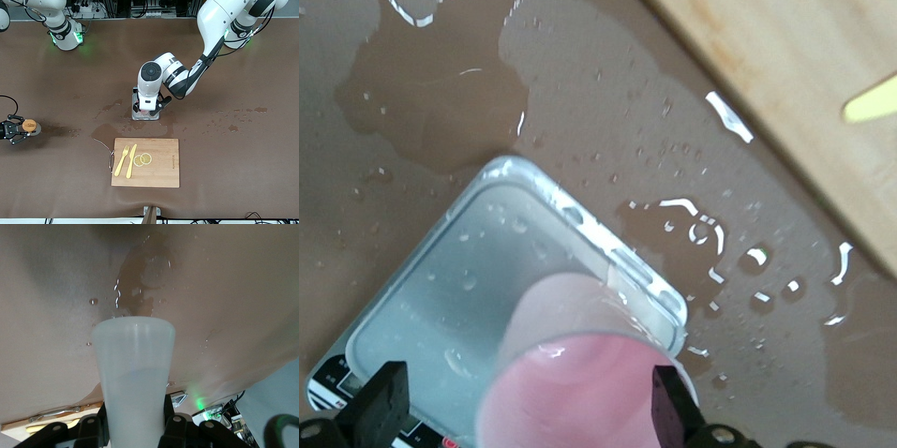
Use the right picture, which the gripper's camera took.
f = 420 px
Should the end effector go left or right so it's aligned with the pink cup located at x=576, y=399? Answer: right
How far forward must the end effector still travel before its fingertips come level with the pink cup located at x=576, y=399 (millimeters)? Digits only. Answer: 27
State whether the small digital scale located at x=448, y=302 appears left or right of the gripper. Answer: left
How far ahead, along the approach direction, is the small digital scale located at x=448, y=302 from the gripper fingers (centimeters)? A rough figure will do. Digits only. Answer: 6
